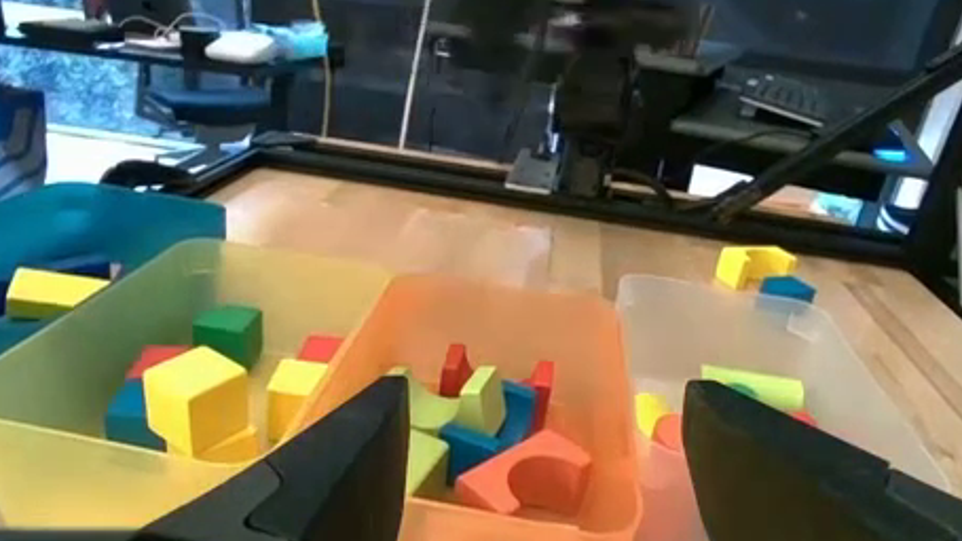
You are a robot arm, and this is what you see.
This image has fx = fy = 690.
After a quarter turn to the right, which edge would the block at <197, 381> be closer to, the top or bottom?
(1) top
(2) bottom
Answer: (1)
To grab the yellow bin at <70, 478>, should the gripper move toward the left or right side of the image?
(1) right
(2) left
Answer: (2)
